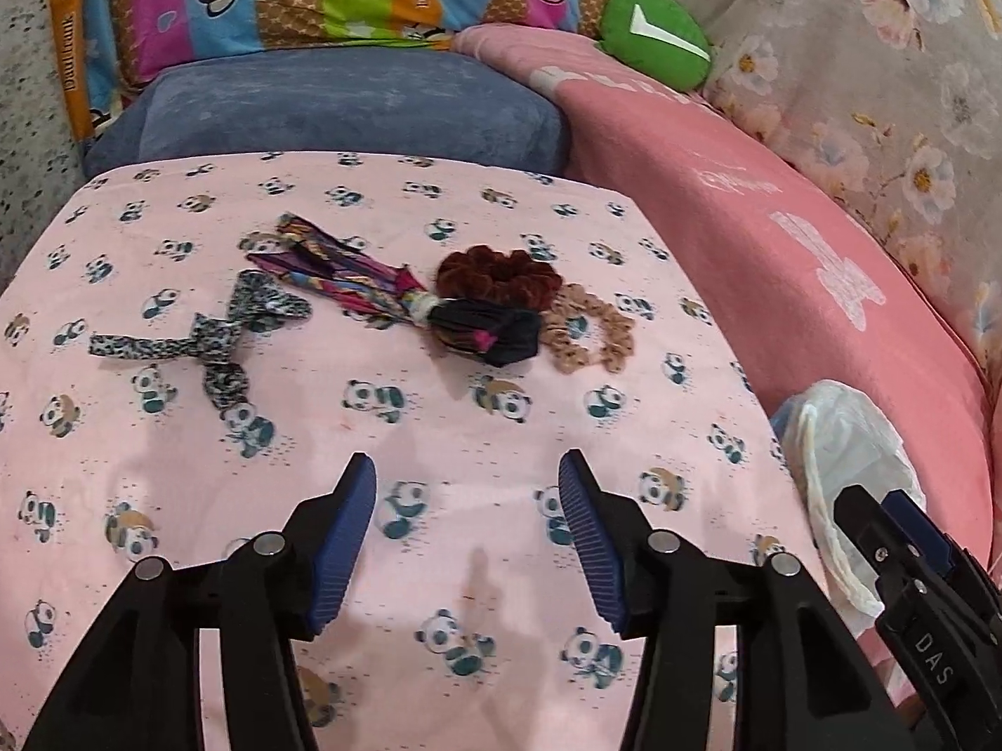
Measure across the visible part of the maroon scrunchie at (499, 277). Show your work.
Actual span ≈ 8.8 cm
Edge pixels: (438, 266), (561, 286)
Span in pixels = sqrt((561 - 438)^2 + (286 - 266)^2) = 125 px
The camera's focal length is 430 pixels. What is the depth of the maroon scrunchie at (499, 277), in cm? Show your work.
Distance from the camera = focal length * actual span / span in pixels = 430 * 8.8 / 125 = 30.3 cm
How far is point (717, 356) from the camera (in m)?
0.332
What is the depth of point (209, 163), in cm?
37.6
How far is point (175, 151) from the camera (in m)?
0.420
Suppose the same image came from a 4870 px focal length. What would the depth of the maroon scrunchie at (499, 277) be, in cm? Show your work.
Distance from the camera = focal length * actual span / span in pixels = 4870 * 8.8 / 125 = 342.8 cm
